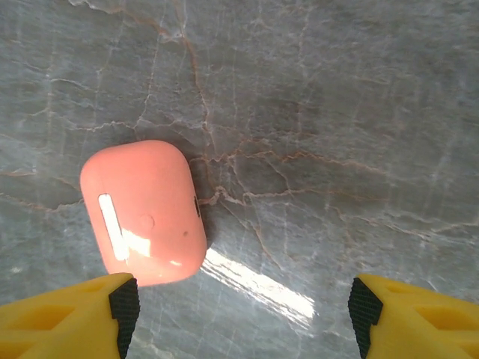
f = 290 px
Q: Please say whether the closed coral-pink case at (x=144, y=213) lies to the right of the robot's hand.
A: no
